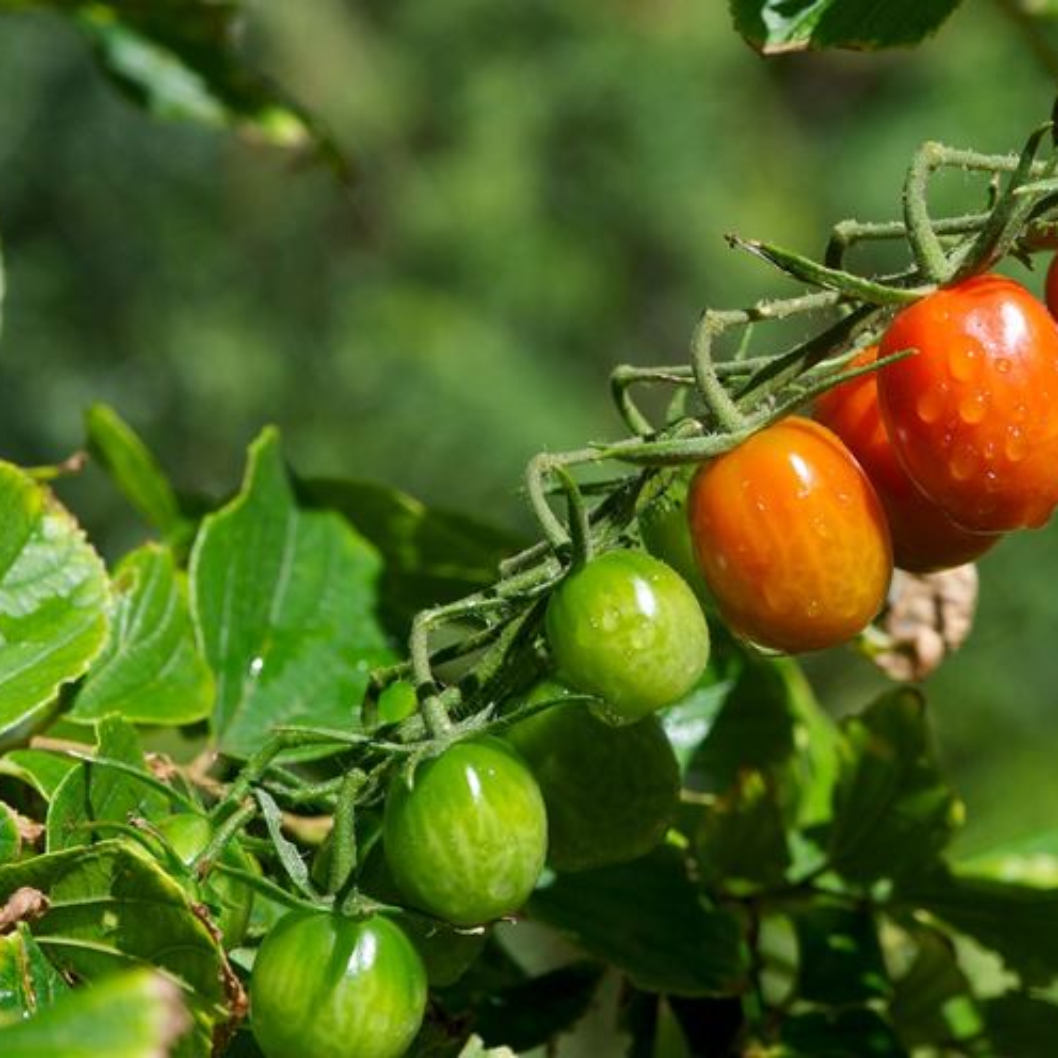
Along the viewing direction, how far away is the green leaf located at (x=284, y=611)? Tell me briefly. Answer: Maybe 50.8 centimetres.
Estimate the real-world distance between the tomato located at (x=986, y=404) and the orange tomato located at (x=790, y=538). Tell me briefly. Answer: Roughly 3.2 centimetres.
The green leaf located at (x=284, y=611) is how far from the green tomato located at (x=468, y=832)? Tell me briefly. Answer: About 14.1 centimetres, straight-line.
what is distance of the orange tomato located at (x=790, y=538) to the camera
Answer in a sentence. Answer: That's 39.4 centimetres.
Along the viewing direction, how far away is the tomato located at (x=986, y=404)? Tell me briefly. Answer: About 39.0 centimetres.
